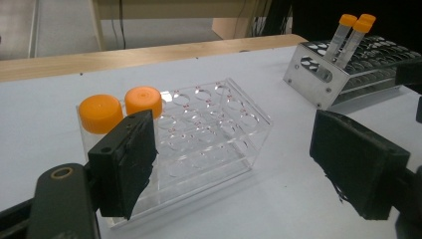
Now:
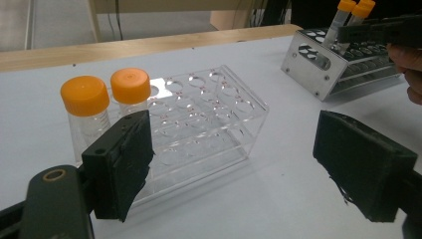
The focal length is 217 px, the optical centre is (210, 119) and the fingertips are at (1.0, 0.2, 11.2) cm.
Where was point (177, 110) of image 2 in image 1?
[185, 123]
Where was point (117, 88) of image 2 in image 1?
[131, 106]
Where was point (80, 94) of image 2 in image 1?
[97, 113]
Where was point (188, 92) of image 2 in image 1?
[195, 105]
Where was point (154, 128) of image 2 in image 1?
[161, 140]
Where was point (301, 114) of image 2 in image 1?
[303, 125]
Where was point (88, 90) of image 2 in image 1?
[104, 109]
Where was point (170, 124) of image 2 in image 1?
[177, 138]
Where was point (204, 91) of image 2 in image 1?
[210, 104]
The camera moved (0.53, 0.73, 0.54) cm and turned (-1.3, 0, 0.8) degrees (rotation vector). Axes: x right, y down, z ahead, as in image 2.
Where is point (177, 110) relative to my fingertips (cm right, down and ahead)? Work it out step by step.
In image 1: (185, 123)
Lens distortion: small
Corrected for the turn = (185, 123) rotated by (1.3, 0, -0.8) degrees = (185, 118)
Shift in x = 185 − 177 = 8 px, too small to triangulate
Estimated depth ≈ 18.1 cm
Right of the camera = (x − centre x) × depth / focal length = (177 − 210) × 18.1 / 217 = -2.8 cm
Down from the camera = (y − centre y) × depth / focal length = (110 − 119) × 18.1 / 217 = -0.8 cm
Offset = (right, down, depth) − fingertips = (-2.8, -0.8, 18.1) − (1.0, 0.2, 11.2) = (-3.8, -1.0, 6.9) cm
If I closed now, would that point be between the fingertips? no
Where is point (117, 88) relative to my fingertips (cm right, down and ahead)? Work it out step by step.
In image 1: (131, 106)
Lens distortion: small
Corrected for the turn = (131, 106) rotated by (1.3, 0, -0.8) degrees = (131, 102)
Shift in x = 131 − 117 = 14 px
Pixels from centre = 131 − 210 = -79 px
Depth = (focal length × move right − pixels from centre × move ahead) / shift = (217 × 0.53 − (-79) × 0.54) / 14 = (115.01 − (-42.66)) / 14 = 157.67 / 14 = 11.3 cm
Right of the camera = (x − centre x) × depth / focal length = (117 − 210) × 11.3 / 217 = -4.8 cm
Down from the camera = (y − centre y) × depth / focal length = (88 − 119) × 11.3 / 217 = -1.6 cm
Offset = (right, down, depth) − fingertips = (-4.8, -1.6, 11.3) − (1.0, 0.2, 11.2) = (-5.8, -1.8, 0.1) cm
If I closed now, would that point be between the fingertips? no
